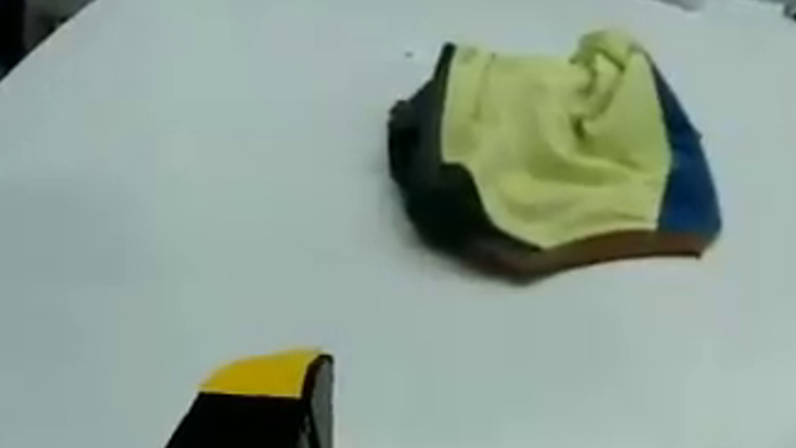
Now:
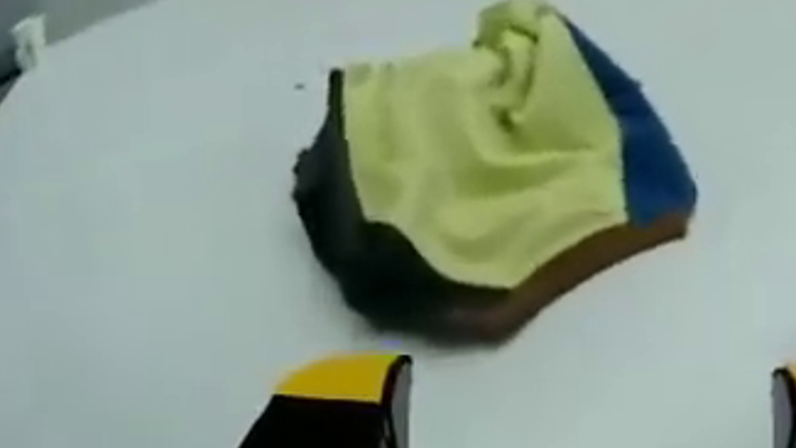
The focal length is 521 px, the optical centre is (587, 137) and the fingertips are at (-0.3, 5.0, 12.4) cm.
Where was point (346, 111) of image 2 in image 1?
[451, 76]
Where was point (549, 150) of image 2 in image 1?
[607, 160]
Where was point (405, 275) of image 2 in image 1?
[463, 210]
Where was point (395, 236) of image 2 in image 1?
[465, 176]
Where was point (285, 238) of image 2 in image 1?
[363, 168]
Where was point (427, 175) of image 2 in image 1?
[501, 145]
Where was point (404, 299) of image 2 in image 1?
[455, 229]
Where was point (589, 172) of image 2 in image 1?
[634, 186]
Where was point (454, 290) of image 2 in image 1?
[498, 235]
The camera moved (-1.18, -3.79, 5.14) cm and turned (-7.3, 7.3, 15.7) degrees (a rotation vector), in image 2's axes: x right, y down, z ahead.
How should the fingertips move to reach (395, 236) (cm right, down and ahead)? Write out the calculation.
In image 1: (465, 176)
Lens distortion: small
Without the rotation = (465, 176) rotated by (7.3, -7.3, -15.7) degrees = (401, 152)
Parallax in y = 152 − 236 = -84 px
Pixels from centre = 152 − 137 = 15 px
Depth = (focal length × move down − pixels from centre × move ahead) ÷ parallax = (521 × (-3.79) − 15 × 5.14) ÷ (-84) = (-1974.59 − 77.1) ÷ (-84) = -2051.69 ÷ (-84) = 24.4 cm
Right of the camera ≈ -9.6 cm
Down from the camera ≈ 4.9 cm
From the fingertips = (right, down, depth) − fingertips = (-9.6, 4.9, 24.4) − (-0.3, 5.0, 12.4) = (-9.3, -0.1, 12.0) cm
Is that point where the fingertips would close? no
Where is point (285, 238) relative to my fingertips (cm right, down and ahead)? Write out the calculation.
In image 1: (363, 168)
Lens distortion: too large to triangulate
Depth ≈ 26.8 cm
Right of the camera ≈ -17.9 cm
Down from the camera ≈ 6.0 cm
From the fingertips = (right, down, depth) − fingertips = (-17.9, 6.0, 26.8) − (-0.3, 5.0, 12.4) = (-17.6, 1.0, 14.4) cm
Is that point where the fingertips would close? no
